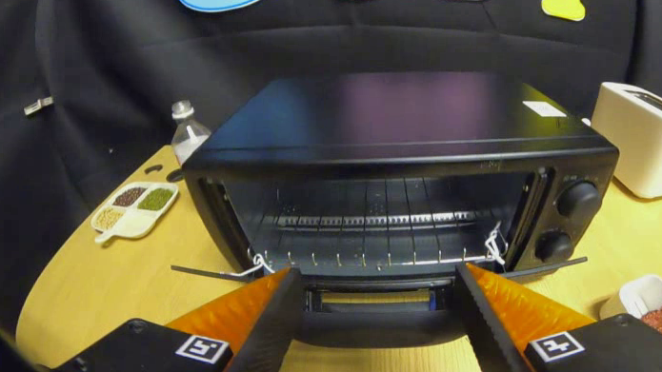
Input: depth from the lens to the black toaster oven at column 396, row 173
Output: Around 19.1 centimeters.
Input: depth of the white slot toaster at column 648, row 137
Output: Around 27.2 centimeters.
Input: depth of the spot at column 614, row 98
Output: Around 34.9 centimeters.
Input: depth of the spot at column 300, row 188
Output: Around 38.7 centimeters.
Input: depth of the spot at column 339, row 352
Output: Around 25.4 centimeters.
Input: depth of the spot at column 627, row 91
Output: Around 32.6 centimeters.
